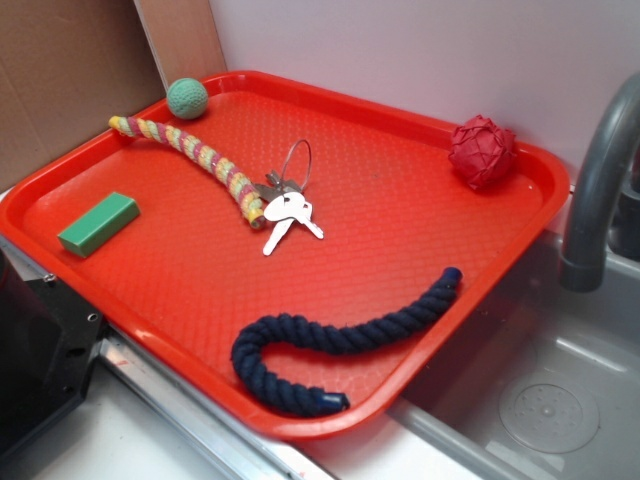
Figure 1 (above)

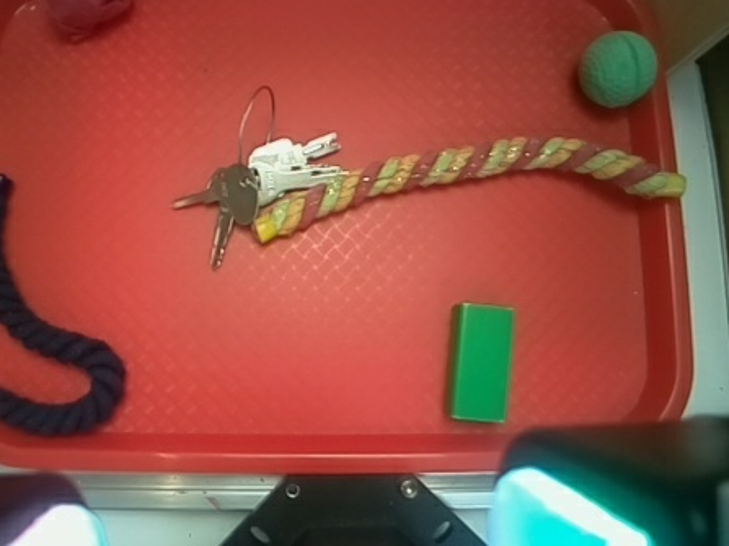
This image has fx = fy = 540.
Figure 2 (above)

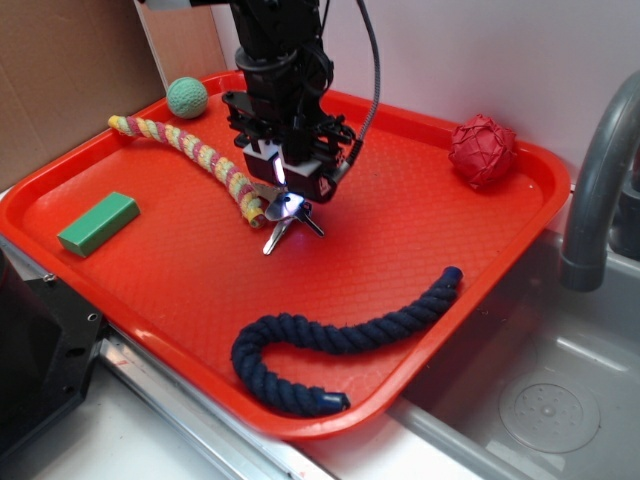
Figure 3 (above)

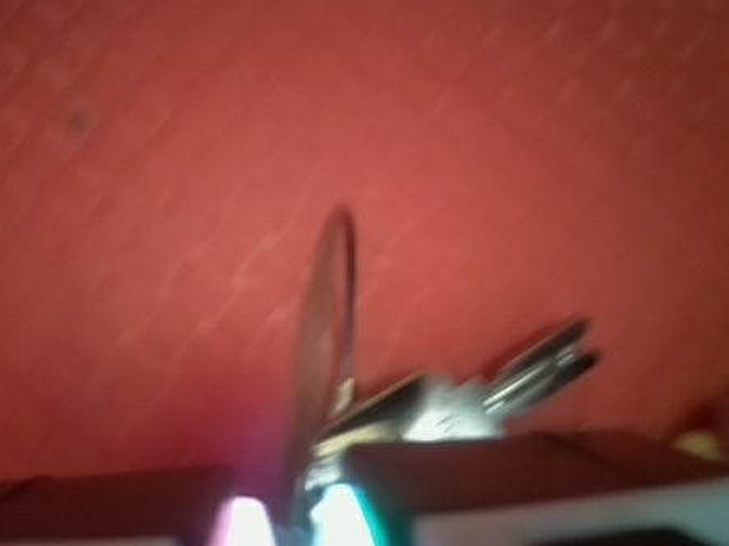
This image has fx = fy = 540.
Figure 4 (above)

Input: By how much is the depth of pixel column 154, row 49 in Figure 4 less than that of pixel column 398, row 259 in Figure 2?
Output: 19.4 cm
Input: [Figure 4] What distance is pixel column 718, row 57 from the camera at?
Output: 12.1 cm
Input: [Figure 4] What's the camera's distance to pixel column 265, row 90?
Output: 10.1 cm
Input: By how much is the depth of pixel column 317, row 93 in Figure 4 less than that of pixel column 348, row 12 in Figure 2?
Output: 21.1 cm
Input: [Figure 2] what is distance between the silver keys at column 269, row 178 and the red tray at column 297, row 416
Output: 12.4 cm
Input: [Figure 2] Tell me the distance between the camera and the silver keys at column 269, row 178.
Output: 28.1 cm
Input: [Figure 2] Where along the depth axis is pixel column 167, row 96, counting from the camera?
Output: 29.3 cm
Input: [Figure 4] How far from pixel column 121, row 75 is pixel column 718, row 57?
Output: 12.4 cm
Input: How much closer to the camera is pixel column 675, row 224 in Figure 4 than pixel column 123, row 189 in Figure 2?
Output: 16.8 cm
